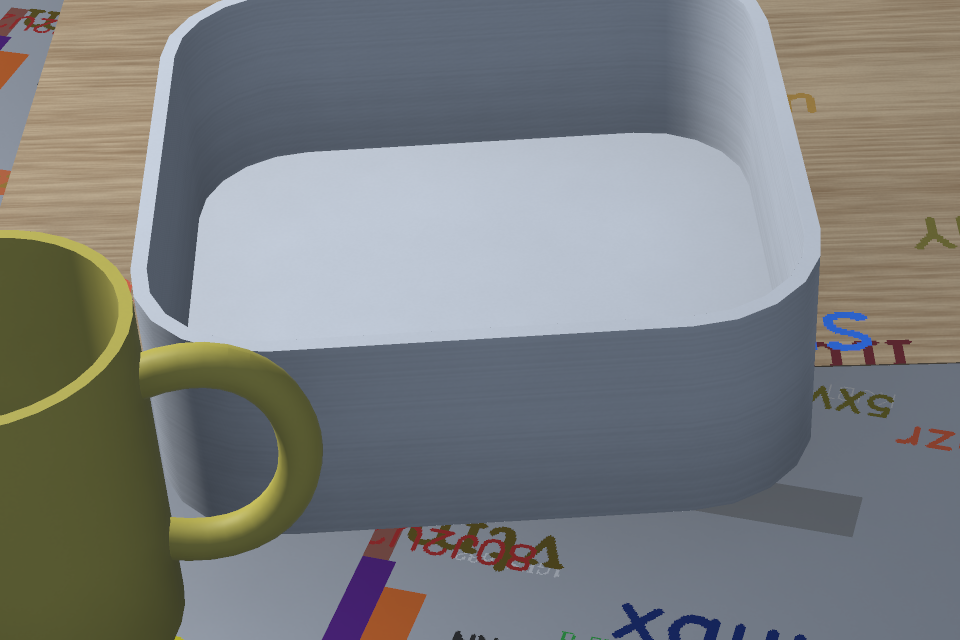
What is the distance between the camera and the bin seen at 476,226?
Answer:
~65.2 cm
I need to know: is the spot at 92,289 over 30 cm from the camera? (Y/N)
Answer:
Y
Tell me if the spot at 310,520 is beyond 100 cm from the camera. (Y/N)
Answer:
N
Judge whether the spot at 452,314 lies more than 90 cm away from the camera. (Y/N)
Answer:
N
Estimate how far the bin seen at 476,226 lies from the spot at 452,314 in the physical scene.
Answer:
~4.0 cm
What's the distance to the mug seen at 104,456 from the camera position?
Answer:
~48.7 cm
Is the spot at 504,431 less than 40 cm from the camera? (Y/N)
Answer:
N
Is the spot at 751,449 less than 40 cm from the camera? (Y/N)
Answer:
N
